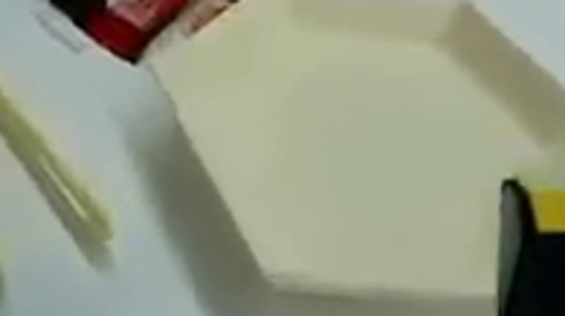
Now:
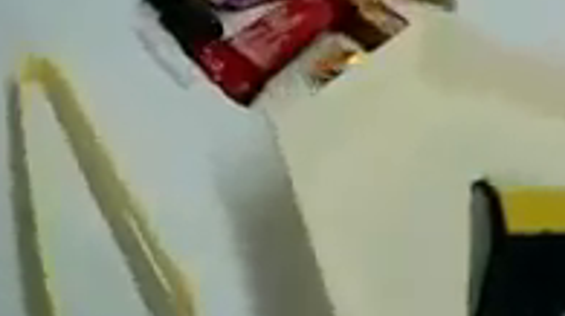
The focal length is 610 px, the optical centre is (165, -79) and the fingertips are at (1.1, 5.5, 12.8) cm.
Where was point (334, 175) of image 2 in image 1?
[217, 107]
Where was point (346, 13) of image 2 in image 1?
out of view
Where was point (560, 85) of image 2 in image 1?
[424, 16]
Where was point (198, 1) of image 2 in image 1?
out of view
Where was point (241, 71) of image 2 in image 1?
[126, 34]
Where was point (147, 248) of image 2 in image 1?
[64, 188]
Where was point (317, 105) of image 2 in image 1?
[189, 47]
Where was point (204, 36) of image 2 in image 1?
[90, 9]
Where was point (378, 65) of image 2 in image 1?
[244, 12]
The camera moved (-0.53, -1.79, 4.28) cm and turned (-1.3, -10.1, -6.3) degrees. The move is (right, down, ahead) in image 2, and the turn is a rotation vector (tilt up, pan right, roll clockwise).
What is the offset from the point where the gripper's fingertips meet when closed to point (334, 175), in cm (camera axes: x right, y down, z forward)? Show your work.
Match in image 1: (217, 107)
Lens distortion: too large to triangulate
Estimated depth ~ 23.1 cm
Right of the camera ~ 7.0 cm
Down from the camera ~ 10.6 cm
Offset = (right, down, depth) - fingertips = (7.0, 10.6, 23.1) - (1.1, 5.5, 12.8) = (5.9, 5.1, 10.3) cm
Is that point where the fingertips would close? no
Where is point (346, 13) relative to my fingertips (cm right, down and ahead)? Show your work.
Match in image 1: out of view, so can't triangulate
Estimated depth ~ 32.5 cm
Right of the camera ~ 10.0 cm
Down from the camera ~ 5.1 cm
Offset = (right, down, depth) - fingertips = (10.0, 5.1, 32.5) - (1.1, 5.5, 12.8) = (8.9, -0.4, 19.7) cm
Is that point where the fingertips would close? no
